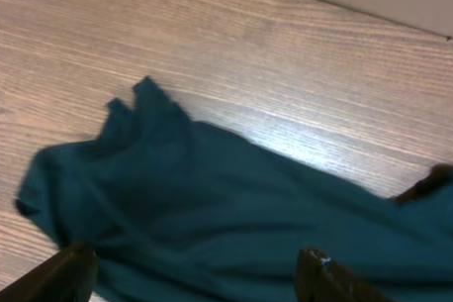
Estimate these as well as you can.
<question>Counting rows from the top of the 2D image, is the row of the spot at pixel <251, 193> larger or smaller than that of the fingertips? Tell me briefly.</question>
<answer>The row number is smaller for the spot at pixel <251, 193>.</answer>
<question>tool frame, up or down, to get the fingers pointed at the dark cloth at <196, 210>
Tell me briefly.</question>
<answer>Go down.</answer>
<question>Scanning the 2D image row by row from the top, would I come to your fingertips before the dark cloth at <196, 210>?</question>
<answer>No.</answer>
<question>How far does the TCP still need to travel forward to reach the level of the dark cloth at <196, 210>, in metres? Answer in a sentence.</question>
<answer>Only counting the approach direction, the dark cloth at <196, 210> is forward of the fingertip plane by 0.242 m.</answer>
